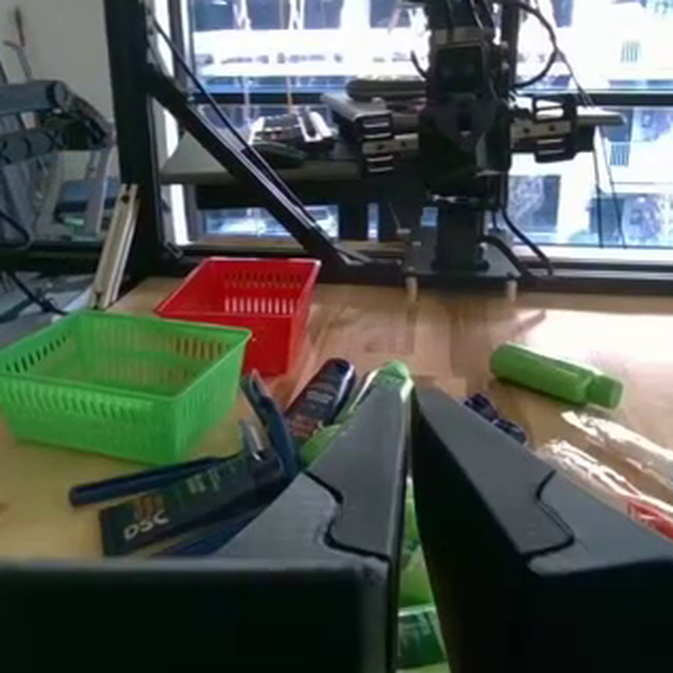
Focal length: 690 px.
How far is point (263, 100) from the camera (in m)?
3.660
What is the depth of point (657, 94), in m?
3.413
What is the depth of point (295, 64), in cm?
357.7
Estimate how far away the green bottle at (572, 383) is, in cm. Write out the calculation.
Physical size ~ 10.0 cm
Edge pixels: (492, 356), (620, 399)
Size in the image = sqrt((620 - 492)**2 + (399 - 356)**2) = 135 px
Depth = focal length * physical size / size in the image = 690 * 10.0 / 135 = 51.1 cm
